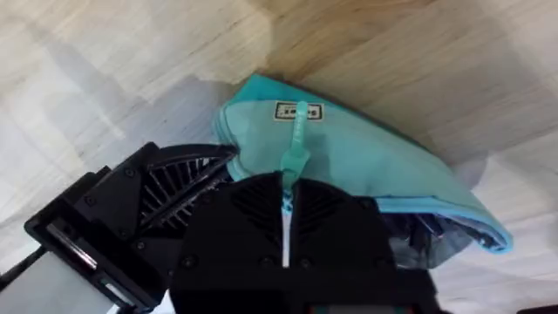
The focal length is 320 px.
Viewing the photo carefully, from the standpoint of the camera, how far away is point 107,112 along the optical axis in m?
0.30

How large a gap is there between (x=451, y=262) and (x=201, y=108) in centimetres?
31.5

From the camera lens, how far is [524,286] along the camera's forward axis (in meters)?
0.36

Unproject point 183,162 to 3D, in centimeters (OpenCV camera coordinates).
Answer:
(-6.4, 0.7, 20.6)

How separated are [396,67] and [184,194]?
17.5cm

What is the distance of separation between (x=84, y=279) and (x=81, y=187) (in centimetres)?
5.9

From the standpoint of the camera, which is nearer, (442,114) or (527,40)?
(527,40)

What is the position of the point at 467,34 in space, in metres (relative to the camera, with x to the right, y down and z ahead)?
(0.123, -0.078, 0.211)

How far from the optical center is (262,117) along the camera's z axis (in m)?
0.23

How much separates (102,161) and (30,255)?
0.505 feet

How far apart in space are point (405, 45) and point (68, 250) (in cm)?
26.1

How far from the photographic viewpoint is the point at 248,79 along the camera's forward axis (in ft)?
0.84

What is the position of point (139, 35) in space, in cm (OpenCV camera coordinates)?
(-11.1, -9.2, 24.9)

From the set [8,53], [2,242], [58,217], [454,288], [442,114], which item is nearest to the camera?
[58,217]

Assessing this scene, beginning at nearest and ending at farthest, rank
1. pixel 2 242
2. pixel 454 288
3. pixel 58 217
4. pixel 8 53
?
pixel 58 217 → pixel 8 53 → pixel 454 288 → pixel 2 242

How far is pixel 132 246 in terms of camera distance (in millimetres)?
215

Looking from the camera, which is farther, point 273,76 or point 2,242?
point 2,242

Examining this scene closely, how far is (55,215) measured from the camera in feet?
0.66

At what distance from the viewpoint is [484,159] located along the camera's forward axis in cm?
26.8

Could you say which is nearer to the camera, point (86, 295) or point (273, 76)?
point (86, 295)

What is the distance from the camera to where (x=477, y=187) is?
0.29 m

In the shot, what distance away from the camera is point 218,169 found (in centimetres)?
21.7

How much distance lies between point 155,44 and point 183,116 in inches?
2.59
